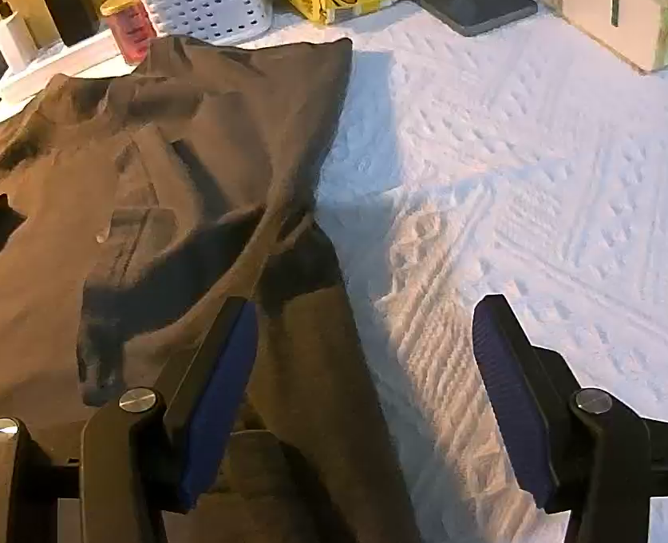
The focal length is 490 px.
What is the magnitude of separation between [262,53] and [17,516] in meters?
0.330

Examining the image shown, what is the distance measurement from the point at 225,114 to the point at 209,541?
0.743ft

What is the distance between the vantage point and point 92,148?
0.310 meters

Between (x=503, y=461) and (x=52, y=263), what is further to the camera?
(x=52, y=263)

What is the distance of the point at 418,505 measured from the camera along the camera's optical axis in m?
0.141

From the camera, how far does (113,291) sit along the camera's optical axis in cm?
19.6

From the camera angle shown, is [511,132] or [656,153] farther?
[511,132]

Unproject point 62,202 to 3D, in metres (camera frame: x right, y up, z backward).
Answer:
(-0.176, 0.037, -0.282)

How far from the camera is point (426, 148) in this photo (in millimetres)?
233

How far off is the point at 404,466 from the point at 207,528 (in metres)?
0.068

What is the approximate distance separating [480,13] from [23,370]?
0.350m

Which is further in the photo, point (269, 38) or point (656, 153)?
point (269, 38)

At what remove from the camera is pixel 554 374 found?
86 millimetres

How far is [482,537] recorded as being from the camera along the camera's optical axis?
128 millimetres

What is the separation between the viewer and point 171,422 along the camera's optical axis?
0.256 ft

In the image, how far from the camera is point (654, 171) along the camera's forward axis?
18.4 centimetres

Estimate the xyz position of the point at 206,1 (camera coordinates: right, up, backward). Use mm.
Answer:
(-105, 208, -336)

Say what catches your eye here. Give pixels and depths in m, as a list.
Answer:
- dark brown shirt [115, 230]: 0.223 m
- white tablecloth [594, 230]: 0.178 m
